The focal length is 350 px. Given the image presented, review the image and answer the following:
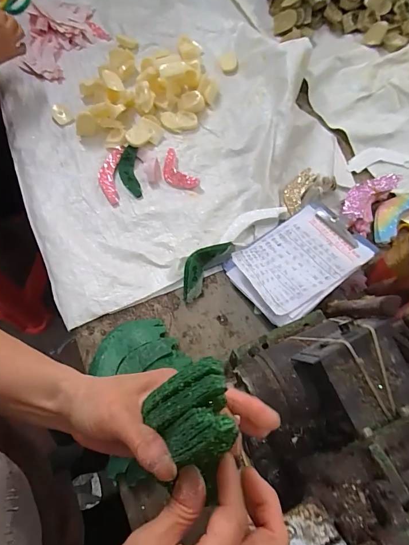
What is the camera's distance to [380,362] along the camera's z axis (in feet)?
1.15

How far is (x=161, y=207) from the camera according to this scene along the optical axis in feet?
2.23

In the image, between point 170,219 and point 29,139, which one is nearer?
point 170,219

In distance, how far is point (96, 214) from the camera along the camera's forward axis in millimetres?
678

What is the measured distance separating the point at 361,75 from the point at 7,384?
0.93 m

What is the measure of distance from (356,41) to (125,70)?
0.56 metres

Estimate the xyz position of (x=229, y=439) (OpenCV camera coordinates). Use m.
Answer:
(0.014, 0.095, 0.194)

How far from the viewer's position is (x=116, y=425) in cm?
21.6

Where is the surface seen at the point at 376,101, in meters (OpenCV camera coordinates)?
(0.377, -0.372, 0.805)

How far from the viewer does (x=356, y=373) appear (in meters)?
0.34

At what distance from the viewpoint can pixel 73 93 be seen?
0.82 metres

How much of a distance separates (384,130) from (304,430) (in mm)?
653

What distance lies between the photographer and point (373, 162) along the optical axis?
2.399 ft

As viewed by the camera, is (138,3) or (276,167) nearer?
(276,167)

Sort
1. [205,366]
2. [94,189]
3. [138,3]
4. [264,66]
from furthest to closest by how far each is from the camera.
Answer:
[138,3] > [264,66] > [94,189] > [205,366]

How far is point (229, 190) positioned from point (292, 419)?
17.62 inches

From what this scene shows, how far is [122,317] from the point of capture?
0.59 m

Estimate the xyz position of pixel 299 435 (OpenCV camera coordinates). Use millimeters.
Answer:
(123, 213, 447)

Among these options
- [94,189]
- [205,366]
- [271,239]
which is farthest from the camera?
[94,189]

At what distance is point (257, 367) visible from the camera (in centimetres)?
40.9

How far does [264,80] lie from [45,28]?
548mm

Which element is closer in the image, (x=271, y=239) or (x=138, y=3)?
(x=271, y=239)

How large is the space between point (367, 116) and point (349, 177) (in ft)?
0.56
